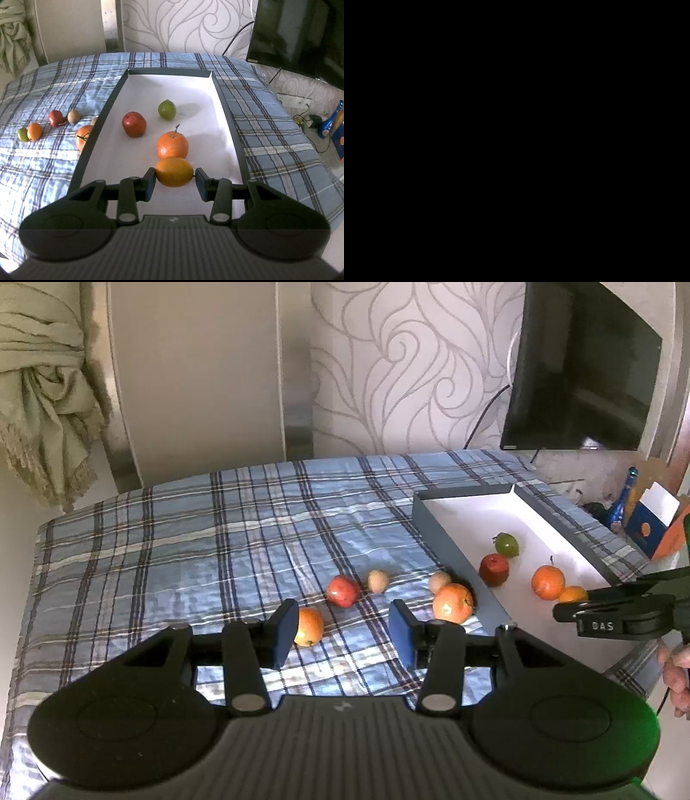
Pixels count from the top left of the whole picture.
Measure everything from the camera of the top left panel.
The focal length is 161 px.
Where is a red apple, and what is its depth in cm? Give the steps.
Location: (134, 124)
Edges: (128, 112), (140, 136)
Size in the image = √((140 − 128)² + (136 − 112)²) = 27 px
Real size ≈ 3.7 cm
Distance from the camera = focal length × real size / size in the image = 161 × 3.7 / 27 = 22.1 cm
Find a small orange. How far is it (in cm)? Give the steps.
Location: (174, 171)
Edges: (174, 157), (174, 187)
Size in the image = 187 − 157 = 30 px
Real size ≈ 2.6 cm
Distance from the camera = focal length × real size / size in the image = 161 × 2.6 / 30 = 14.0 cm
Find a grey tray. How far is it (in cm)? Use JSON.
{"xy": [103, 113], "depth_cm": 20.6}
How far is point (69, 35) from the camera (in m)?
0.404
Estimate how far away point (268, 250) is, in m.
0.033
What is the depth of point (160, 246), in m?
0.041
